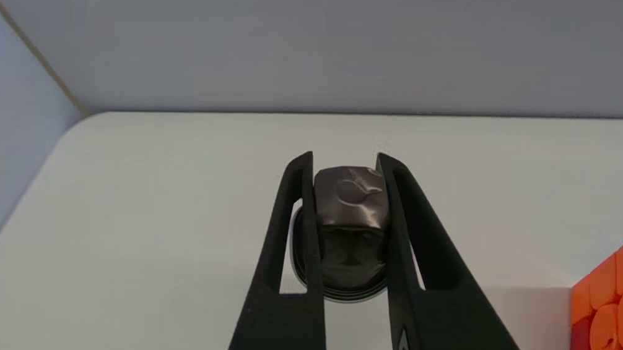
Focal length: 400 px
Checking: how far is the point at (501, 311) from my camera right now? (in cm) 17.1 cm.
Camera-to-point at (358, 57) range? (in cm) 21.7 cm.
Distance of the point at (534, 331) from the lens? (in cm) 16.4 cm.
